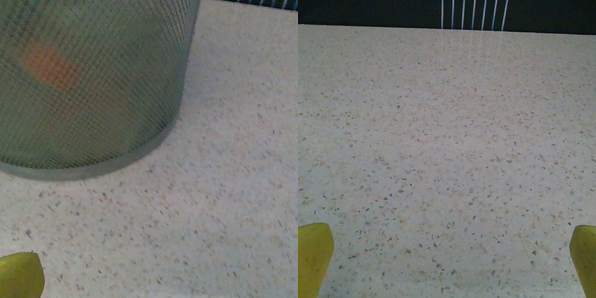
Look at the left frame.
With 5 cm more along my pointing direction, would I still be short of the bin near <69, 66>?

yes

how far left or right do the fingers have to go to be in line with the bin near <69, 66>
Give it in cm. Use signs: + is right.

-6.3

